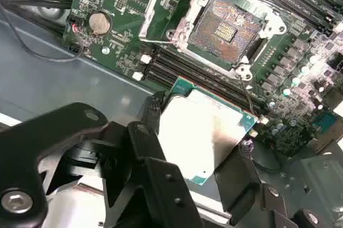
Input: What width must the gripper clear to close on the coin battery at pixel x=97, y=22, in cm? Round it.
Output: 2 centimeters.
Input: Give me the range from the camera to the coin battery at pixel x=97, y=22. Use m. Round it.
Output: 0.27 meters.
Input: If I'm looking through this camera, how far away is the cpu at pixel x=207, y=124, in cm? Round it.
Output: 14 centimeters.
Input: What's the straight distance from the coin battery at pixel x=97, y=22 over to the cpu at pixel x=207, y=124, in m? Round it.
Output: 0.19 meters.
